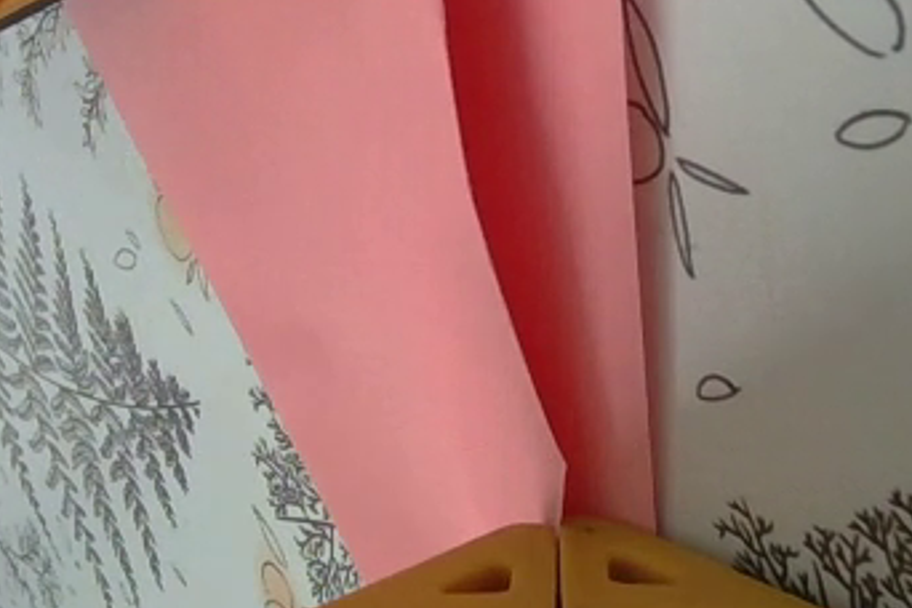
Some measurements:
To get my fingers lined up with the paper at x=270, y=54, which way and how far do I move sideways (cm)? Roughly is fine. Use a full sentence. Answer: To line the gripper up with the paper at x=270, y=54, it needs to move 3 cm left.
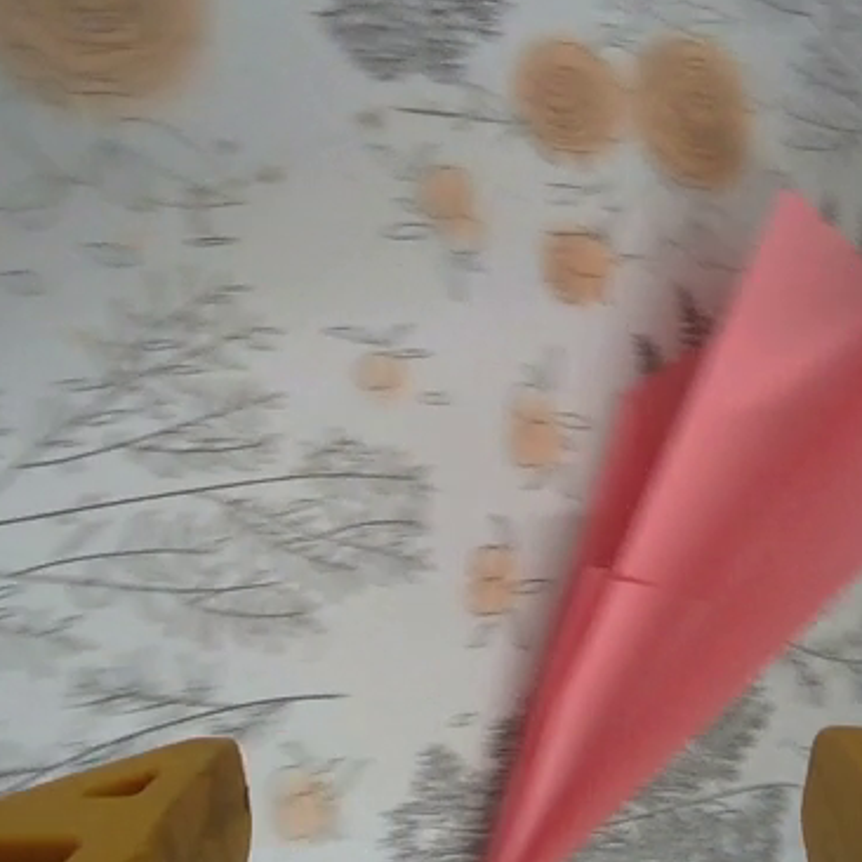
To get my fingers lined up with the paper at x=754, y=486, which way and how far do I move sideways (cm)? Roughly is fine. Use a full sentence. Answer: To line the gripper up with the paper at x=754, y=486, it needs to move 6 cm right.
